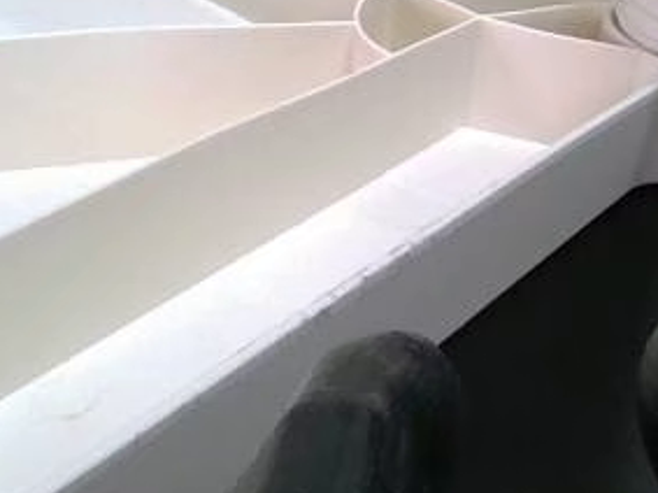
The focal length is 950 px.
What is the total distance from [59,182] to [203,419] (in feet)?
0.316

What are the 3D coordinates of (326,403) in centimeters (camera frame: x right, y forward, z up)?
(0.0, 7.7, -1.3)

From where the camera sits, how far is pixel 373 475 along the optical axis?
0.069 m

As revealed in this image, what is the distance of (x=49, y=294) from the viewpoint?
6.52 inches

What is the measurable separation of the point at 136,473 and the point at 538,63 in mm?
155

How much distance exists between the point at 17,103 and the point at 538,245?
0.120 meters

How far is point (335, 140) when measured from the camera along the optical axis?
0.215 m

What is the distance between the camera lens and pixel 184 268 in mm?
191

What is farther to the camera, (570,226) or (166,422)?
(570,226)

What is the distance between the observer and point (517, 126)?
25.2 cm

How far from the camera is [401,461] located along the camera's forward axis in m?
0.074

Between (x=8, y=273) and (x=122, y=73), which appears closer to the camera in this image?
(x=8, y=273)

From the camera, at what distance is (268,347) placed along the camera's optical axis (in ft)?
0.509

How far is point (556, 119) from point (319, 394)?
0.185 meters

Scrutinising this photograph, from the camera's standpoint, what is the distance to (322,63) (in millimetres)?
237

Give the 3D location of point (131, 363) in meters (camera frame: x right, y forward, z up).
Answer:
(-0.034, 0.174, -0.021)

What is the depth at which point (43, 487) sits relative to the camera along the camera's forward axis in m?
0.129

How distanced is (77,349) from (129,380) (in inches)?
0.48

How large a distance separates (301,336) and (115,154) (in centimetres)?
9.3

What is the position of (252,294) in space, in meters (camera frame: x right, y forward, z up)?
(-0.015, 0.194, -0.010)
